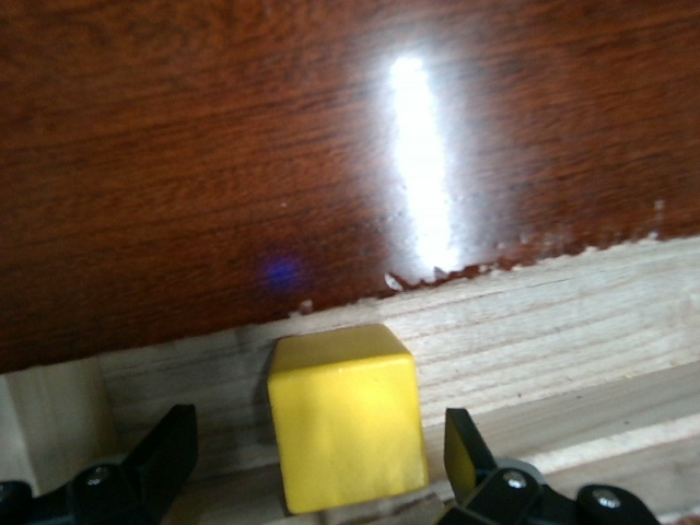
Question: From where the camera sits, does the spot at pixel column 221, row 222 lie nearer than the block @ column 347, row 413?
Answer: yes

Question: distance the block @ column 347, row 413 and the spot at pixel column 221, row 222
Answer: They're about 7.8 centimetres apart.

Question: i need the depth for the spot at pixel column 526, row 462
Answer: Around 15.6 centimetres.

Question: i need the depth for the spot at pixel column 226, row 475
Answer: About 18.7 centimetres from the camera.

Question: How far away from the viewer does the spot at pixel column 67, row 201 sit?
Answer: Roughly 9.3 centimetres.

